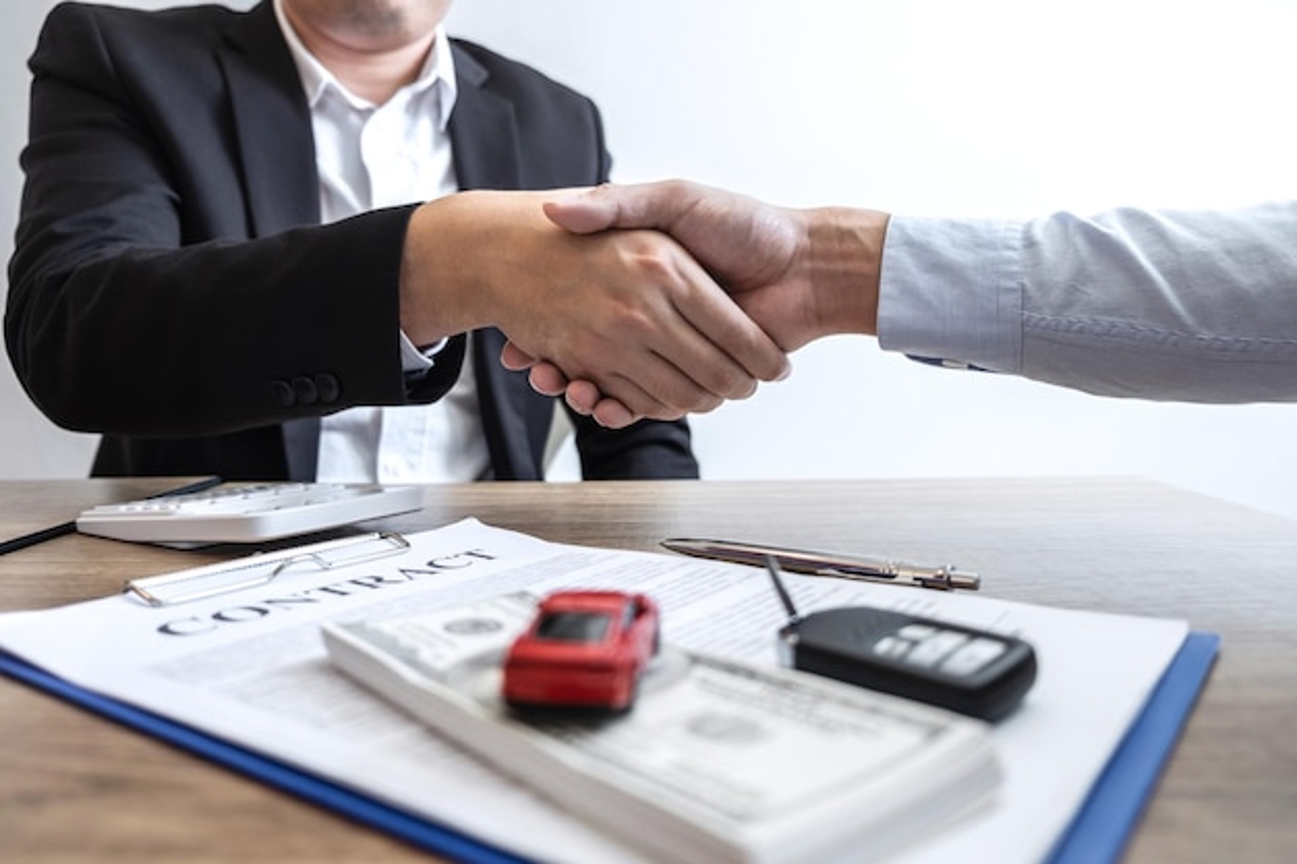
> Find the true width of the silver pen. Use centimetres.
0.8 centimetres.
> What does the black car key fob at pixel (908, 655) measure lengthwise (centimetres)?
7.2 centimetres.
